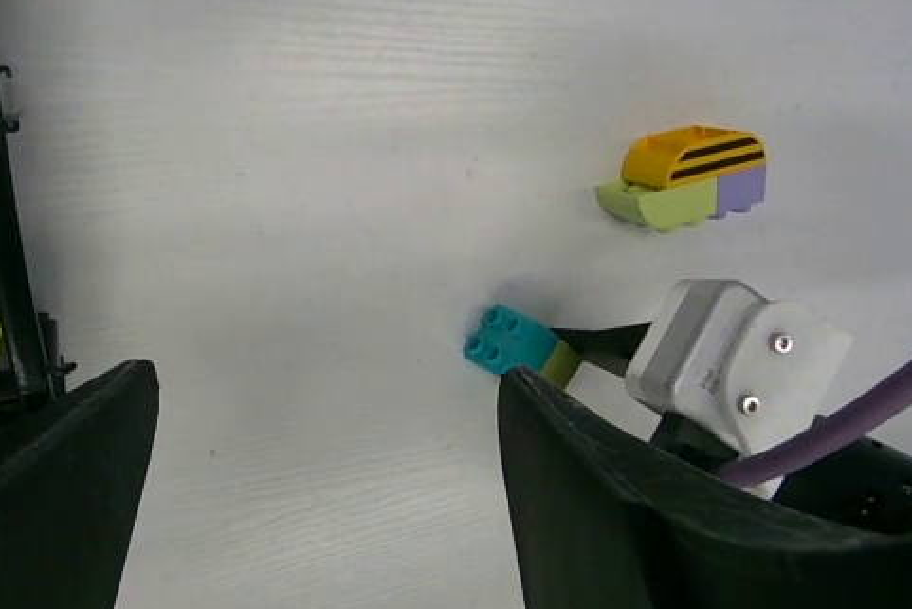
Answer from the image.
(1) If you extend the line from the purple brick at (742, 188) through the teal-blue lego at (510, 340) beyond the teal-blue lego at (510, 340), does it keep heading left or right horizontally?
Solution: left
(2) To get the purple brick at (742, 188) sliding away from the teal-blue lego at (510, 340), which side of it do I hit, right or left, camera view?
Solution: left
